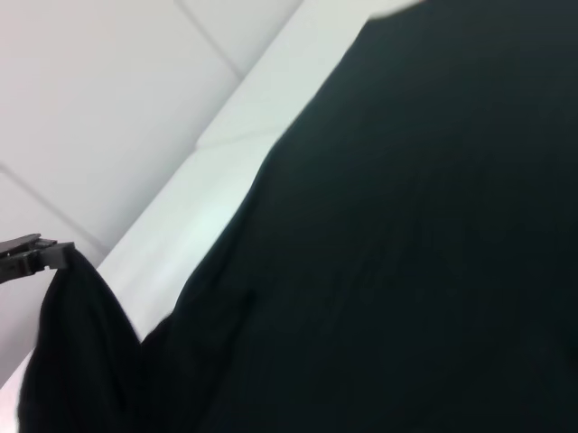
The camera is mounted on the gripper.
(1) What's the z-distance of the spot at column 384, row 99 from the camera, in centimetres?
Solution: I'd estimate 58.1 centimetres.
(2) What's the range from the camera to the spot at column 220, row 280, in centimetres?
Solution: Its depth is about 55.1 centimetres.
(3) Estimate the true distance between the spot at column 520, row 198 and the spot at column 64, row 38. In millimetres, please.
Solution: They're about 772 millimetres apart.
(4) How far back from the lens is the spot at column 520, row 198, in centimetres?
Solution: Close to 36.1 centimetres.
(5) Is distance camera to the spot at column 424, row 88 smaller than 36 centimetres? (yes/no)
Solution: No.
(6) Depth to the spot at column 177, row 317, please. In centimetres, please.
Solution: The camera is 54.7 centimetres from the spot at column 177, row 317.
